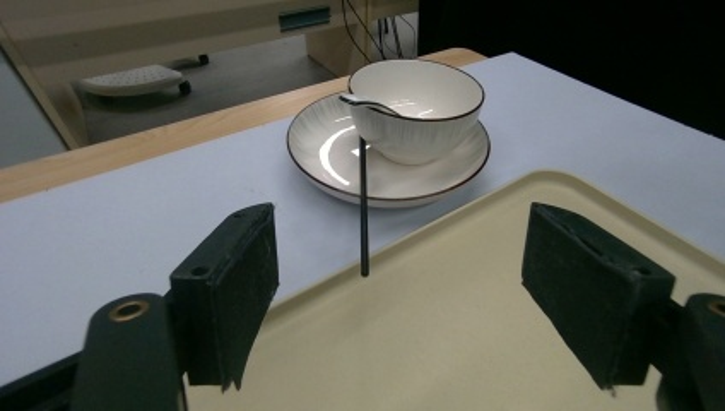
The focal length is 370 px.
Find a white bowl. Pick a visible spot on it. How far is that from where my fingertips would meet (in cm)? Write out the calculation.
Where the fingertips would meet: pixel (394, 230), depth ≈ 11.4 cm
White bowl: pixel (430, 89), depth ≈ 35.8 cm
Ahead = object depth - fingertip depth = 35.8 - 11.4 = 24.4 cm
Right of the fingertips ≈ 5.5 cm
Down from the fingertips ≈ -11.9 cm
Distance = sqrt(ahead^2 + right^2 + down^2) = sqrt(24.4^2 + 5.5^2 + (-11.9)^2) = 27.7 cm
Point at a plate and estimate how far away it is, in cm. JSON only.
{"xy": [404, 185], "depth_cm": 31.9}
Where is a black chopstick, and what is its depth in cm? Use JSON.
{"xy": [363, 151], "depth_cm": 31.0}
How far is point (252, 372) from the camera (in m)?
0.207
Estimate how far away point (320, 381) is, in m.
0.204
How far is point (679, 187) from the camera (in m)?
0.332
